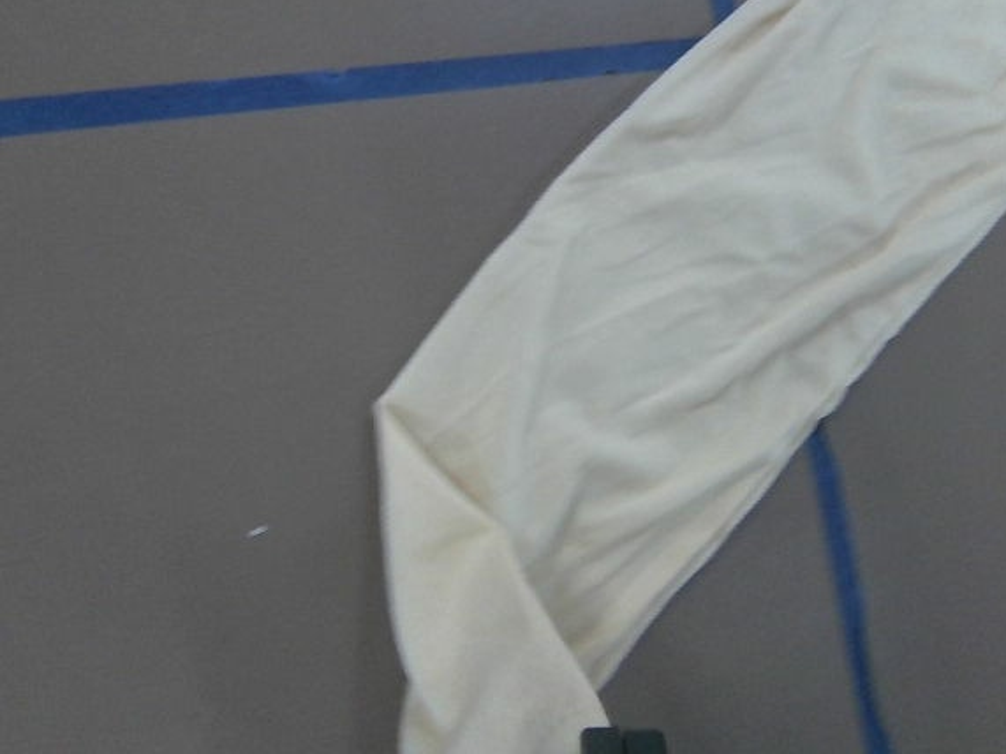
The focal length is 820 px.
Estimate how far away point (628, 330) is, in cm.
25.2
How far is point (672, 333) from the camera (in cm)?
25.7
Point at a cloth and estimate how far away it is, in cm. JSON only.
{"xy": [695, 291], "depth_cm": 26.1}
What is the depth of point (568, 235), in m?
0.250
